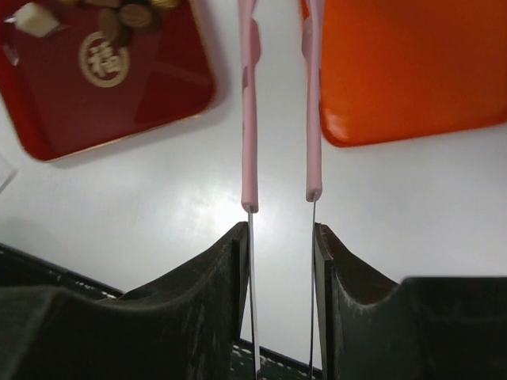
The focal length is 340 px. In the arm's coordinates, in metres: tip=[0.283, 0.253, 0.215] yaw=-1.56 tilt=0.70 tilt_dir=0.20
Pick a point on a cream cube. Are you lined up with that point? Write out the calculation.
Cream cube: pixel (36, 23)
Where the gripper would land if lowered straight down: (324, 169)
Error right in the picture ≈ -0.288 m
Error up in the picture ≈ 0.147 m
Picture right, in the arm's axes = (cos(yaw), sin(yaw)) = (cos(-1.56), sin(-1.56)) = (0.011, -1.000)
Picture up, in the arm's axes = (-sin(yaw), cos(yaw)) = (1.000, 0.011)
Move = error right × picture right + error up × picture up = -0.288 × (0.011, -1.000) + 0.147 × (1.000, 0.011) = (0.144, 0.290) m
Target = tip + move = (0.283, 0.253) + (0.144, 0.290) = (0.427, 0.543) m
Distance to move = √(0.144² + 0.290²) = 0.324 m
Lined up (within 0.02 m)? 0.324 ≥ 0.02, so no
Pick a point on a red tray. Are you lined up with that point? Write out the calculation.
Red tray: pixel (78, 106)
Where the gripper would land if lowered straight down: (324, 169)
Error right in the picture ≈ -0.268 m
Error up in the picture ≈ 0.066 m
Picture right, in the arm's axes = (cos(yaw), sin(yaw)) = (cos(-1.56), sin(-1.56)) = (0.011, -1.000)
Picture up, in the arm's axes = (-sin(yaw), cos(yaw)) = (1.000, 0.011)
Move = error right × picture right + error up × picture up = -0.268 × (0.011, -1.000) + 0.066 × (1.000, 0.011) = (0.063, 0.269) m
Target = tip + move = (0.283, 0.253) + (0.063, 0.269) = (0.346, 0.522) m
Distance to move = √(0.063² + 0.269²) = 0.276 m
Lined up (within 0.02 m)? 0.276 ≥ 0.02, so no
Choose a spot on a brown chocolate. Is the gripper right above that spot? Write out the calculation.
Brown chocolate: pixel (116, 32)
Where the gripper would land if lowered straight down: (324, 169)
Error right in the picture ≈ -0.204 m
Error up in the picture ≈ 0.136 m
Picture right, in the arm's axes = (cos(yaw), sin(yaw)) = (cos(-1.56), sin(-1.56)) = (0.011, -1.000)
Picture up, in the arm's axes = (-sin(yaw), cos(yaw)) = (1.000, 0.011)
Move = error right × picture right + error up × picture up = -0.204 × (0.011, -1.000) + 0.136 × (1.000, 0.011) = (0.134, 0.205) m
Target = tip + move = (0.283, 0.253) + (0.134, 0.205) = (0.417, 0.458) m
Distance to move = √(0.134² + 0.205²) = 0.245 m
Lined up (within 0.02 m)? 0.245 ≥ 0.02, so no
